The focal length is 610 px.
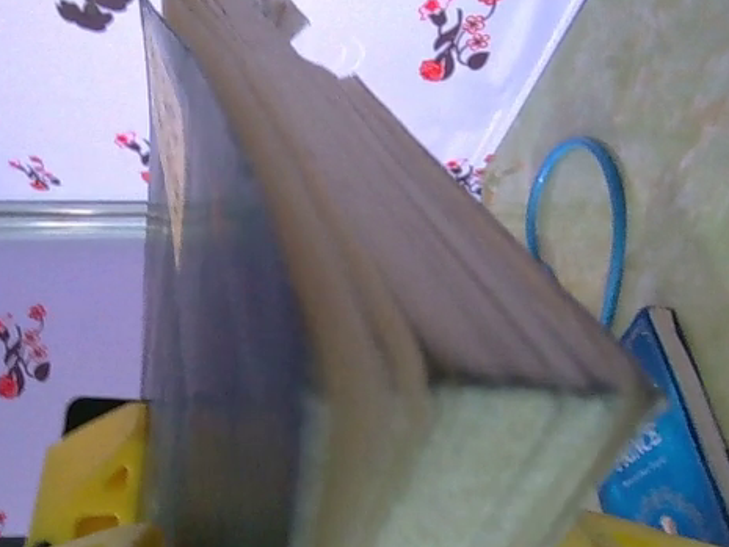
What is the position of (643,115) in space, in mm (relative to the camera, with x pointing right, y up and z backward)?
(193, 109, -432)

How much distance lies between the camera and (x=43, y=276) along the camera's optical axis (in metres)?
0.737

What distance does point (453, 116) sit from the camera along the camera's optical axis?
649mm

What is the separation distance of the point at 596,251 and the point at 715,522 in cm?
22.2

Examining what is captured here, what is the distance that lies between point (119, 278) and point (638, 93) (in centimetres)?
60.7

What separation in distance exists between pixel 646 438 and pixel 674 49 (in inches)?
9.85

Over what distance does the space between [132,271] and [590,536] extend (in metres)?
0.760

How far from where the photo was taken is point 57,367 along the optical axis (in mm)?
695

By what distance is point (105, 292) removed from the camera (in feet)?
2.445

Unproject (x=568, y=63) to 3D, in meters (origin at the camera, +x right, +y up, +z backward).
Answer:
(0.175, 0.180, -0.538)

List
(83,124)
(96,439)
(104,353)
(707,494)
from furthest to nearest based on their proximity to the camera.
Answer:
(104,353), (83,124), (707,494), (96,439)

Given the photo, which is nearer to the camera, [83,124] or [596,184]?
[596,184]

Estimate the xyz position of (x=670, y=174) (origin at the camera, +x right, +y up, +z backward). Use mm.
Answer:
(197, 63, -402)

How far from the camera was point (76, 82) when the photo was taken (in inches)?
22.39

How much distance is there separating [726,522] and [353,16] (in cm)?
44.8

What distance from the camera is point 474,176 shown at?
760mm

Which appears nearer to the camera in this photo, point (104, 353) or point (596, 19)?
point (596, 19)

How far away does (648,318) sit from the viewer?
15.39 inches

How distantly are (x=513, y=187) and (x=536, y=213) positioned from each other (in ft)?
0.223

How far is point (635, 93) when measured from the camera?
0.441 meters

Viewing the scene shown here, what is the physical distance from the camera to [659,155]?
41.4 cm

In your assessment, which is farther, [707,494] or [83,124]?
[83,124]

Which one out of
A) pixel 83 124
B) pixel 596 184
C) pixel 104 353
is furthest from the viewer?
pixel 104 353
